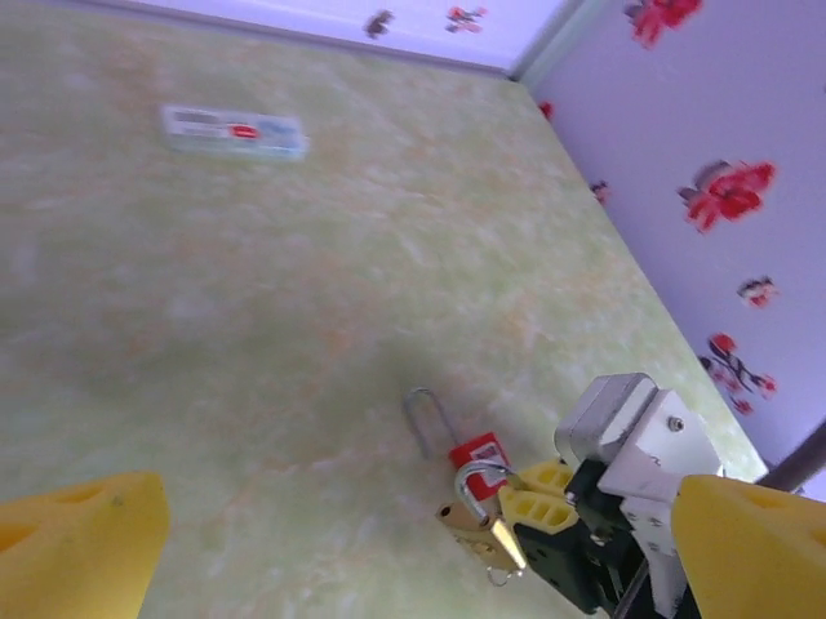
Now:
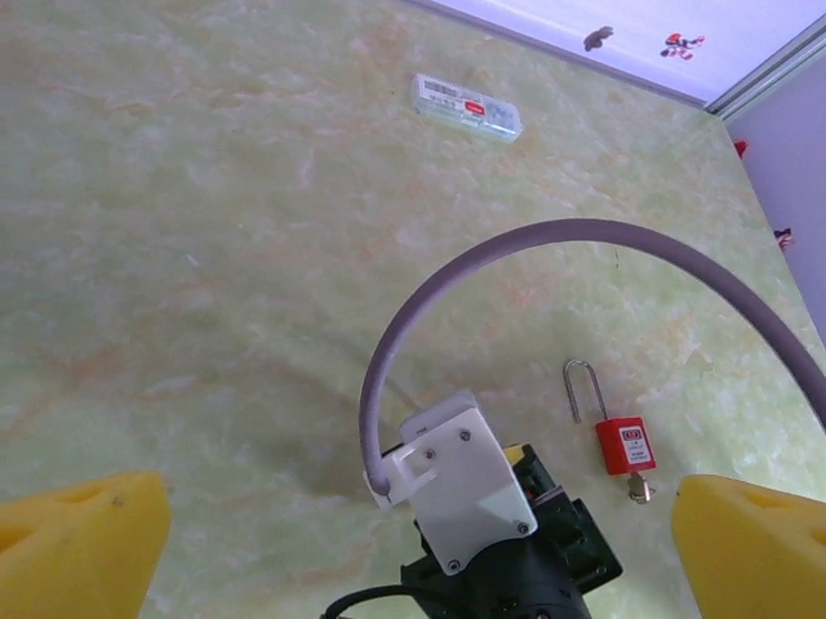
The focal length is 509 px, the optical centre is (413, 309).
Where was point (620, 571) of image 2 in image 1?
moved
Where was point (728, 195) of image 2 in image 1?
[543, 161]
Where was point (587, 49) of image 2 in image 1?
[371, 36]
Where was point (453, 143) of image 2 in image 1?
[228, 178]
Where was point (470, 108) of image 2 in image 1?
[239, 134]
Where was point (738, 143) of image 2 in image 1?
[543, 106]
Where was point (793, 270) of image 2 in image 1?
[615, 220]
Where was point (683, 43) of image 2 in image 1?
[466, 16]
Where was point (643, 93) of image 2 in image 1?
[440, 73]
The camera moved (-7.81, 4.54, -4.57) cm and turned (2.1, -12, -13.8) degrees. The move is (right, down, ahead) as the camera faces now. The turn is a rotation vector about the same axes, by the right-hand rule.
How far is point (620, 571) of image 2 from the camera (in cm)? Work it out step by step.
Same point in image 1: it moved, so can't triangulate
Depth by eye ~ 26.6 cm
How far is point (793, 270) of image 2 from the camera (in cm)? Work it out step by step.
Same point in image 1: (615, 220)
Lens distortion: small
Corrected for the turn = (615, 220) rotated by (-2.1, 12, 13.8) degrees = (765, 300)
Disparity in y = 300 - 270 = 30 px
Pixels from centre = 300 - 309 = -9 px
Depth = (focal length * move down - pixels from centre * move ahead) / disparity = (509 * 4.54 - (-9) * (-4.57)) / 30 = (2310.86 - 41.13) / 30 = 2269.73 / 30 = 75.7 cm
